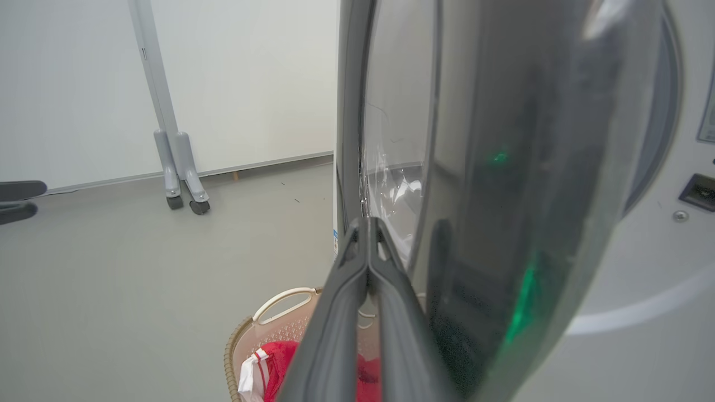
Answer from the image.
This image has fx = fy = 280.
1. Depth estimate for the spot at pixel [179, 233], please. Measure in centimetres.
88.7 cm
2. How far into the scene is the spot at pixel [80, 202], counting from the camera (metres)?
1.059 m
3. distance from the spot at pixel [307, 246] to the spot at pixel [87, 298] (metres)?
0.539 m
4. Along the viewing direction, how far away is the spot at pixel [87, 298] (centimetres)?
62.7 cm
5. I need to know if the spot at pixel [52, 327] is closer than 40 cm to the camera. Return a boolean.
false
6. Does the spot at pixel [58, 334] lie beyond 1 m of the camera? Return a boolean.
false
